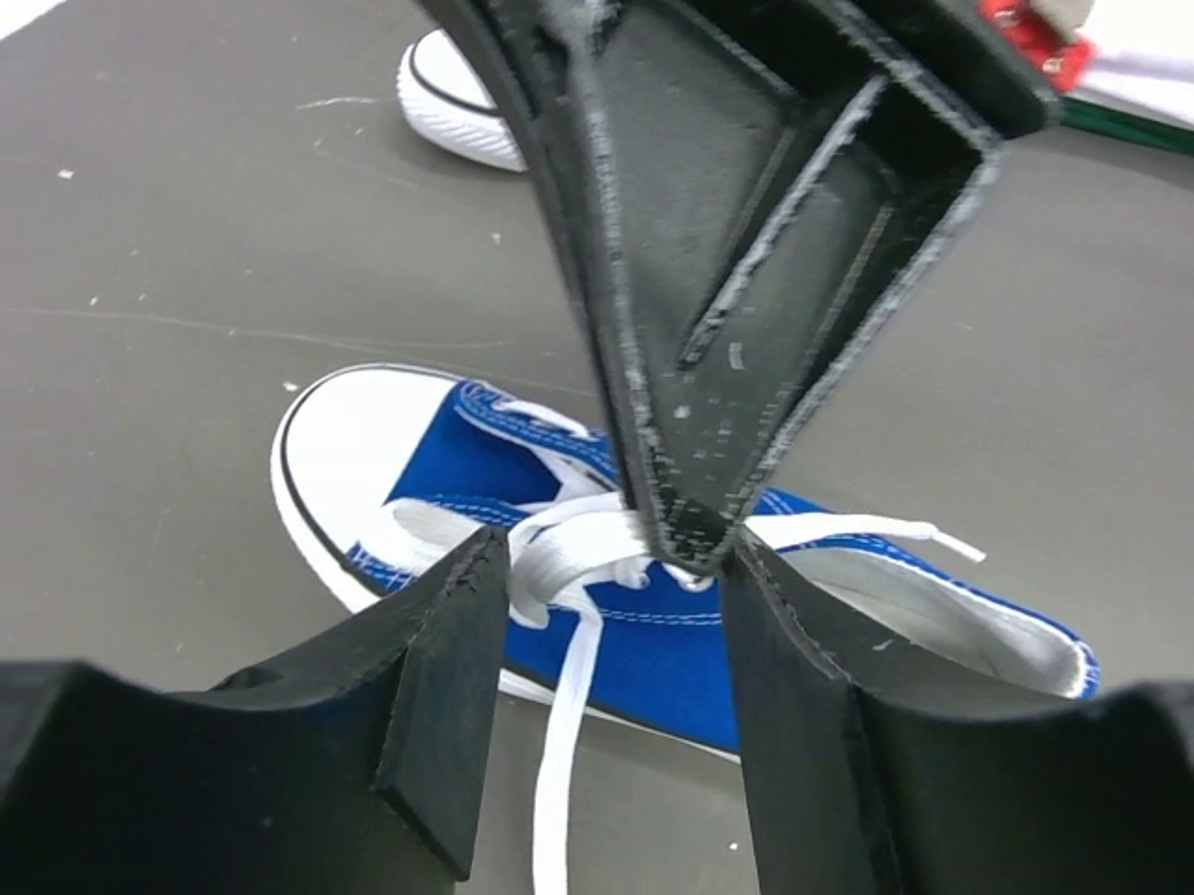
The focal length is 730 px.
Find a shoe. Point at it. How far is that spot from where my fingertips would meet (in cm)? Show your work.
Where the fingertips would meet: at (611, 543), depth ~ 14.9 cm
Shoe: at (450, 110), depth ~ 33.7 cm
Ahead = object depth - fingertip depth = 33.7 - 14.9 = 18.8 cm
Right of the fingertips ~ -7.4 cm
Down from the fingertips ~ -17.7 cm
Total distance = sqrt(ahead**2 + right**2 + down**2) = sqrt(18.8**2 + (-7.4)**2 + (-17.7)**2) = 26.9 cm
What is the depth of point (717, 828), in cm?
22.2
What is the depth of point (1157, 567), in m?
0.262
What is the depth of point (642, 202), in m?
0.108
